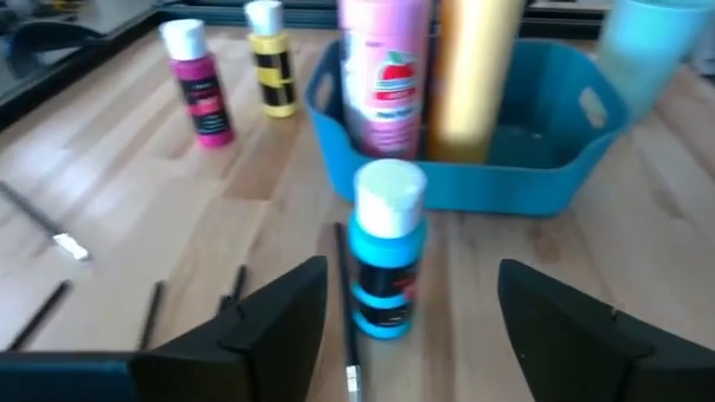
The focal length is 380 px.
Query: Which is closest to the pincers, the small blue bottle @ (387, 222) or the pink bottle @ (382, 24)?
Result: the small blue bottle
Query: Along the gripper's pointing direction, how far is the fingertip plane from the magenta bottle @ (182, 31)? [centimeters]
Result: 20.8 centimeters
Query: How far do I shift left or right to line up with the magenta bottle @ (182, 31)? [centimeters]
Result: 15.5 centimeters to the left
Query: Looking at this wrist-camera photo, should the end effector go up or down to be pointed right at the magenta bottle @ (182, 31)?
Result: up
